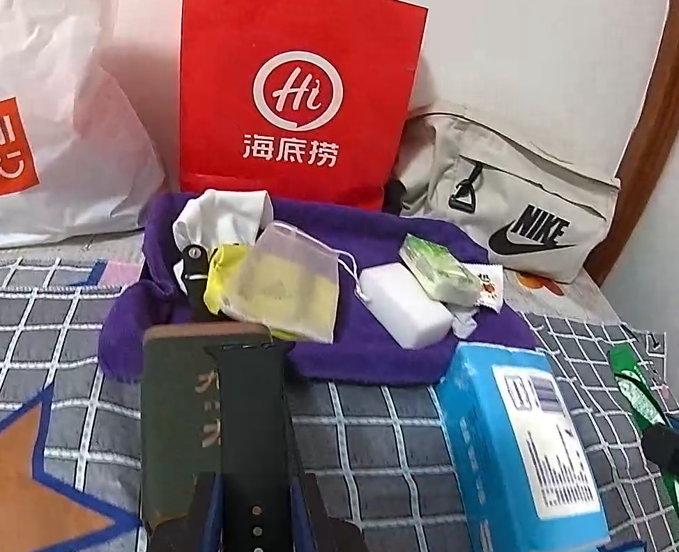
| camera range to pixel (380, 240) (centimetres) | 48.3 |
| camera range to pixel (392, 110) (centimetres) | 42.3 |
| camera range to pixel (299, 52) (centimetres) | 37.2 |
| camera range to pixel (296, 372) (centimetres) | 29.5 |
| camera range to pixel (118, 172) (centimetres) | 36.2 |
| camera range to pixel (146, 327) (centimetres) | 26.9 |
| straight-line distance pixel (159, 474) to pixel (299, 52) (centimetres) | 37.3 |
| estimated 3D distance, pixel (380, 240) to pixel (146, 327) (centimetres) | 28.7 |
